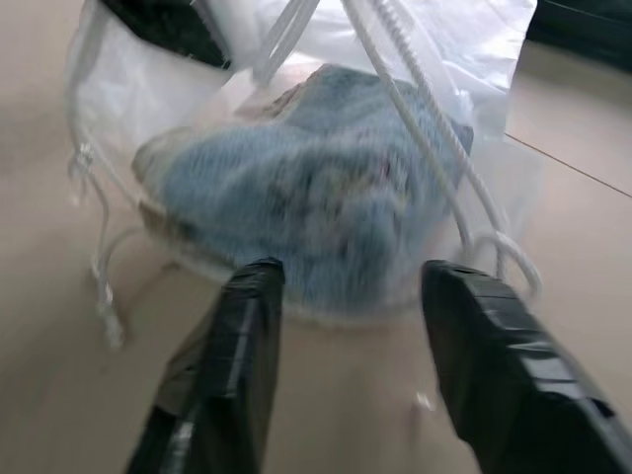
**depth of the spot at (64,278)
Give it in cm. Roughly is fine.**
The camera is 18cm from the spot at (64,278).

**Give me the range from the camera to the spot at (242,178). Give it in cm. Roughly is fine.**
12cm, roughly.

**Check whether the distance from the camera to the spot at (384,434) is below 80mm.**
No

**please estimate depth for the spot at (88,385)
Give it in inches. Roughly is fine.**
6in, roughly.

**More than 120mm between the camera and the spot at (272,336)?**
No

